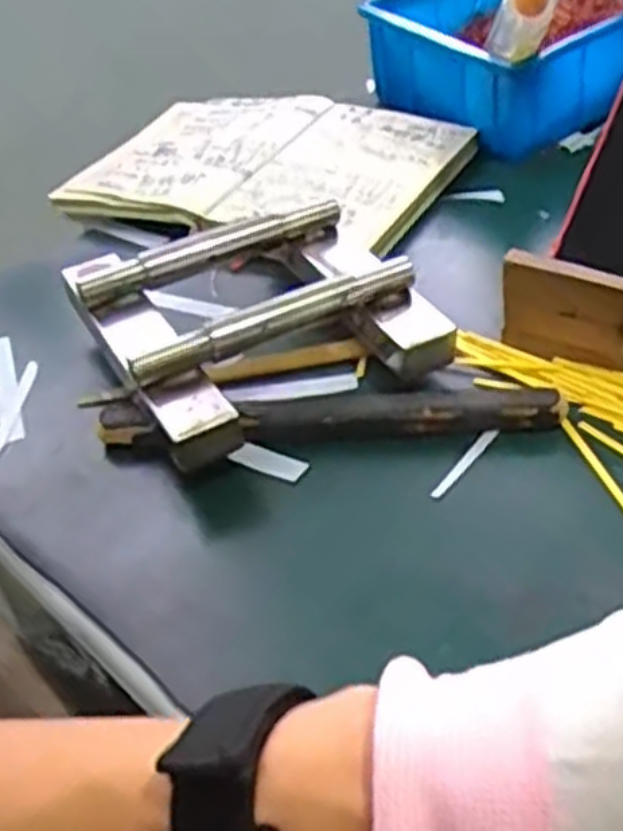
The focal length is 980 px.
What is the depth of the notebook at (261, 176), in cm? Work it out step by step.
Endpoints: (48, 195), (476, 133)
True size ≈ 35.5 cm
Apparent size = √((476 − 48)² + (195 − 133)²) = 432 px
Distance = focal length × true size ÷ apparent size = 980 × 35.5 ÷ 432 = 80.5 cm
